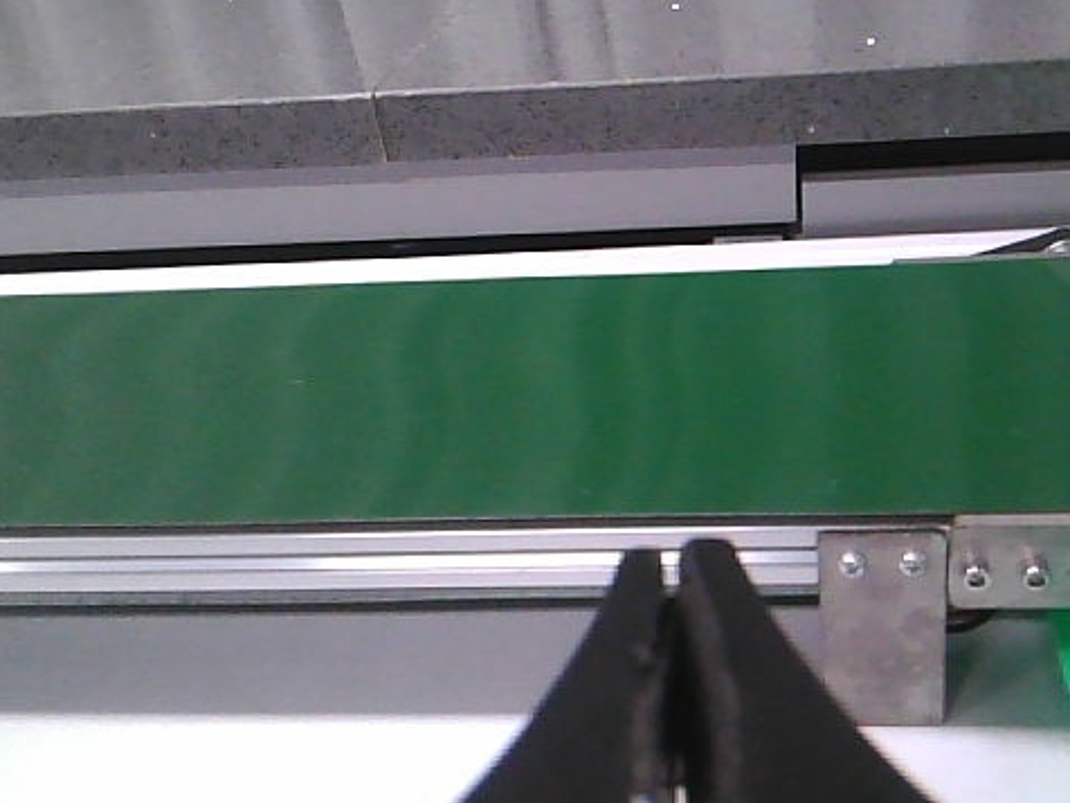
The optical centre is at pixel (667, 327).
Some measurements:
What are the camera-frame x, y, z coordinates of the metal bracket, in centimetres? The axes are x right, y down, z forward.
[5.9, 7.7, 29.8]
